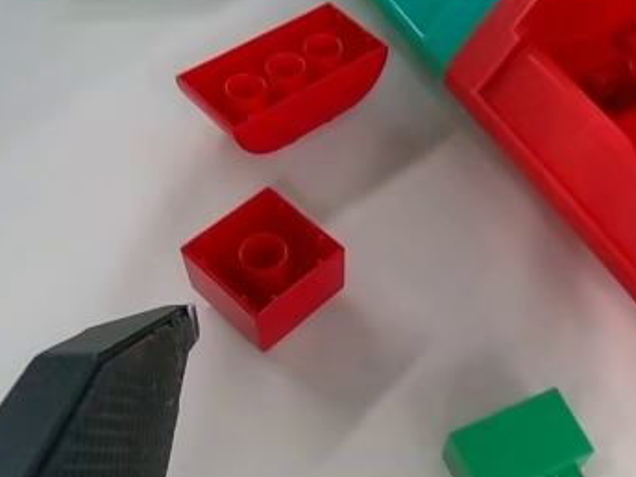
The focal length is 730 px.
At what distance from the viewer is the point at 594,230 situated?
19.0cm

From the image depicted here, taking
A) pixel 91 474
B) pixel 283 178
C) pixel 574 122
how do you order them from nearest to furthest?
pixel 91 474 < pixel 574 122 < pixel 283 178

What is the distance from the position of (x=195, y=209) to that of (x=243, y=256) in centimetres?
4.6

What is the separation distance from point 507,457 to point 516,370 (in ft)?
0.118

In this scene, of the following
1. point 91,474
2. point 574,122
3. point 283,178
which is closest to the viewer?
point 91,474

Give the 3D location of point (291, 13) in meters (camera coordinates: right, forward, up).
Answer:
(-0.009, 0.281, 0.084)

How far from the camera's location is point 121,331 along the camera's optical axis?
0.085 m

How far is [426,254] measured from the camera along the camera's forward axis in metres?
0.222

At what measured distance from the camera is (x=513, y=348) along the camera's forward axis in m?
0.202

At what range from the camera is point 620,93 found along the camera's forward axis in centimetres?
22.6

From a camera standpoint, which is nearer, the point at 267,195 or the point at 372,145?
the point at 267,195

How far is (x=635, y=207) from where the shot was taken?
0.183 meters

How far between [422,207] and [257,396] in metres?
0.079

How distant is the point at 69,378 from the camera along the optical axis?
74mm

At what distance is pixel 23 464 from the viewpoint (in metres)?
0.064

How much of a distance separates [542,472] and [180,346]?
10.4cm

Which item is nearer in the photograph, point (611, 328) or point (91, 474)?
point (91, 474)

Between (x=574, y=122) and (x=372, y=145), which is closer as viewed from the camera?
(x=574, y=122)

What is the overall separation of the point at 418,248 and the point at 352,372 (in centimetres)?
4.6

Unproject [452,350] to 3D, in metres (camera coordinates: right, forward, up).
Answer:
(0.038, 0.203, -0.031)

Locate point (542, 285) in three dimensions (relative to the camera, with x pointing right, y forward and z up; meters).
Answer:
(0.068, 0.214, -0.014)

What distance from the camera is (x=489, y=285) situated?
21.5 centimetres

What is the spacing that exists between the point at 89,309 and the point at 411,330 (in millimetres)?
91
